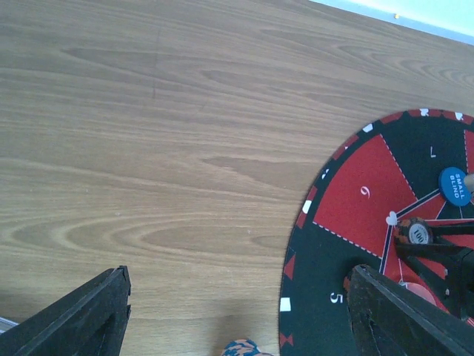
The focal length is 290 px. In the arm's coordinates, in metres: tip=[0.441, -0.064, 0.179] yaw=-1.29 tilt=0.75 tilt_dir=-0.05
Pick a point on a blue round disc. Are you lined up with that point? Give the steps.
Blue round disc: pixel (455, 192)
Where the gripper would land if lowered vertically: (181, 268)
Error right in the image ≈ 0.321 m
Error up in the image ≈ 0.080 m
Image right, in the arm's axes = (cos(yaw), sin(yaw)) = (cos(-1.29), sin(-1.29)) = (0.277, -0.961)
Image up, in the arm's axes = (-sin(yaw), cos(yaw)) = (0.961, 0.277)
Move = error right × image right + error up × image up = 0.321 × (0.277, -0.961) + 0.080 × (0.961, 0.277) = (0.166, -0.286) m
New position = tip + move = (0.441, -0.064) + (0.166, -0.286) = (0.607, -0.350) m
Distance to move = √(0.166² + (-0.286)²) = 0.331 m
Lined up (within 0.02 m)? 0.331 ≥ 0.02, so no
